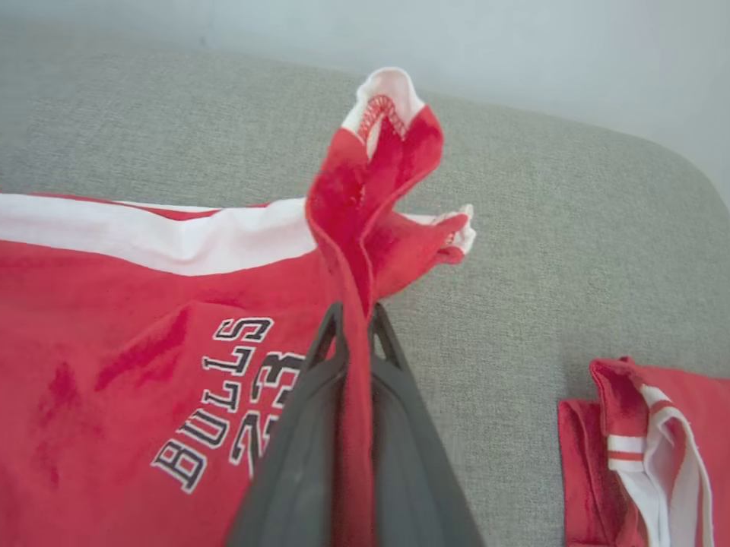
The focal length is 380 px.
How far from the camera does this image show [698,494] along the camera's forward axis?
0.470 feet

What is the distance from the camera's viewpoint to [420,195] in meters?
0.240

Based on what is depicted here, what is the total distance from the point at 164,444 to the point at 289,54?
430 mm

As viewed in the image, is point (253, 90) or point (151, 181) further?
point (253, 90)

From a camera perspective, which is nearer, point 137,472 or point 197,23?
point 137,472

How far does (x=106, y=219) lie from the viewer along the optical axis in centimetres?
17.9

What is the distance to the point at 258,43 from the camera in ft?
1.410

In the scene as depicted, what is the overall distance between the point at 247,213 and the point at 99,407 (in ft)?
0.349

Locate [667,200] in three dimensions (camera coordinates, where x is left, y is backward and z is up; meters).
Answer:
(-0.242, -0.296, 0.059)

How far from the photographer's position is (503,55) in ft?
1.349

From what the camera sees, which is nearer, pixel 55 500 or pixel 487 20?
pixel 55 500

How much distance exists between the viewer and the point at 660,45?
0.385 m

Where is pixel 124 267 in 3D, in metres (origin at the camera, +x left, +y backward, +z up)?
(0.112, -0.174, 0.003)

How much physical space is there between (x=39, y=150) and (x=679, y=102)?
1.984ft

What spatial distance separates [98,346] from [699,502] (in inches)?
10.29

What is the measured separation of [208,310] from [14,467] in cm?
9.2

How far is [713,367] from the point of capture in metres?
0.227

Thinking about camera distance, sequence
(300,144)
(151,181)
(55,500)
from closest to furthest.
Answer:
(55,500)
(151,181)
(300,144)

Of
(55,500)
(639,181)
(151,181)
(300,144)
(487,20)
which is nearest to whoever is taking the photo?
(55,500)

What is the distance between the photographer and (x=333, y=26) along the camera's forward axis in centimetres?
40.7

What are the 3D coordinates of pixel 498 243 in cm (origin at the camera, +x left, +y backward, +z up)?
(-8.3, -23.3, 1.9)

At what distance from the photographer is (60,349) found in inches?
5.95

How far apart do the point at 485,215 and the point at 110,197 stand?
0.218 m
